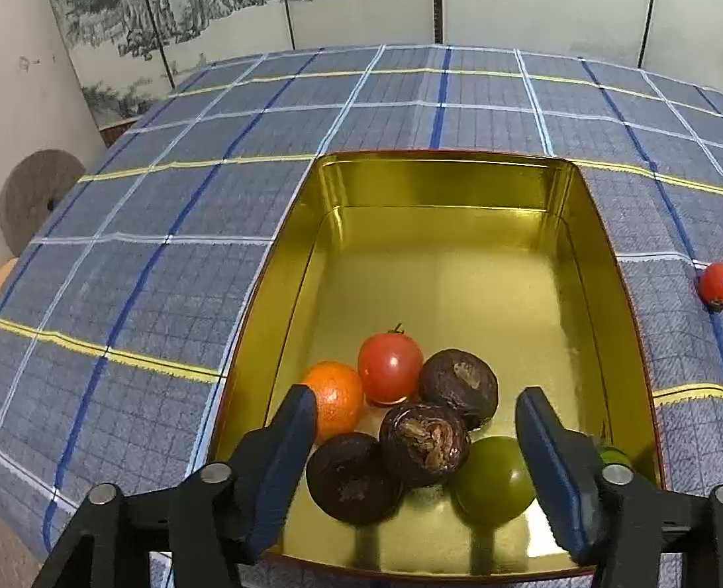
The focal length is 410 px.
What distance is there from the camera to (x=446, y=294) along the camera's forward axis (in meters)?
0.236

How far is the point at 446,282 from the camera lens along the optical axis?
24.1cm

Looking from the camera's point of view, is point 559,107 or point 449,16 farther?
point 449,16

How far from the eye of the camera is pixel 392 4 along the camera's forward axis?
782mm

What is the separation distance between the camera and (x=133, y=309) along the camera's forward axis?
265mm

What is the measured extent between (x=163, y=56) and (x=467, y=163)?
1.363 meters

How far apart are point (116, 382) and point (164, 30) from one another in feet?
4.350

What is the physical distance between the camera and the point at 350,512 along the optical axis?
0.149 m

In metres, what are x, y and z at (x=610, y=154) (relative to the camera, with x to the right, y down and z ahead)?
(0.227, -0.131, 0.309)

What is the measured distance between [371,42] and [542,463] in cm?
105.5

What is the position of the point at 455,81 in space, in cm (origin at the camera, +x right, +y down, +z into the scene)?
(10.7, -25.7, 43.2)

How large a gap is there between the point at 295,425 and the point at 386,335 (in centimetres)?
9.7

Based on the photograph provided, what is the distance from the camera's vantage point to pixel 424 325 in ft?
0.736

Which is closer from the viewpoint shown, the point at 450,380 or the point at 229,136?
the point at 450,380

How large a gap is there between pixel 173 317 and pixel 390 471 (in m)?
0.180

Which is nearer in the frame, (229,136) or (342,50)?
(229,136)

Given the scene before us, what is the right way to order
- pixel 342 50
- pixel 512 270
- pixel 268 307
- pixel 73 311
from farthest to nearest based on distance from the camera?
pixel 342 50
pixel 73 311
pixel 512 270
pixel 268 307

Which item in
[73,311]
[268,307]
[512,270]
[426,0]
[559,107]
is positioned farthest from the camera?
[426,0]

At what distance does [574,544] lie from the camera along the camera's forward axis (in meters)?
0.060

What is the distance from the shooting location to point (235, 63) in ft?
1.968

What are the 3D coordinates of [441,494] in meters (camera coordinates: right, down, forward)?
(0.034, 0.091, 0.165)

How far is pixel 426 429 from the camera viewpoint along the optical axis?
143mm

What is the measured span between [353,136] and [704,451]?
1.216 ft
